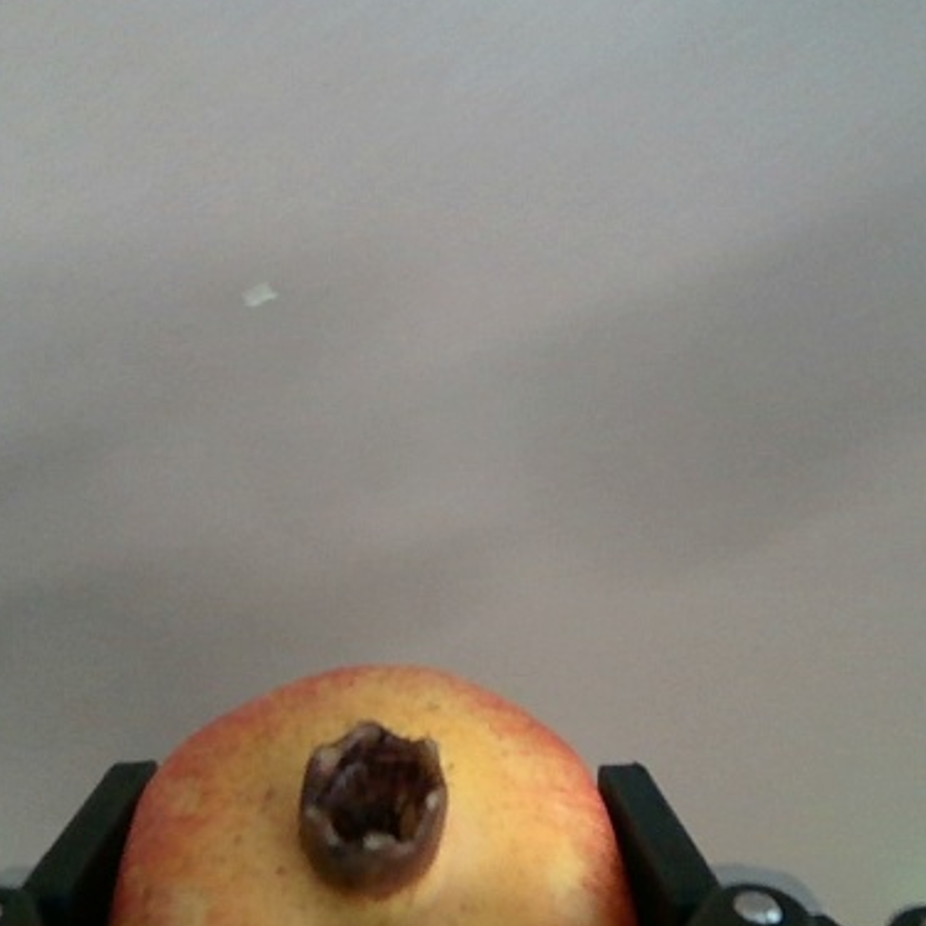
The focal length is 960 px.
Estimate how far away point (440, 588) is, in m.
0.305
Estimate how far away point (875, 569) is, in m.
0.326
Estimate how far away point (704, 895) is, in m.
0.114
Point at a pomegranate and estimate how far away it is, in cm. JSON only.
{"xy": [366, 885], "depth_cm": 10.7}
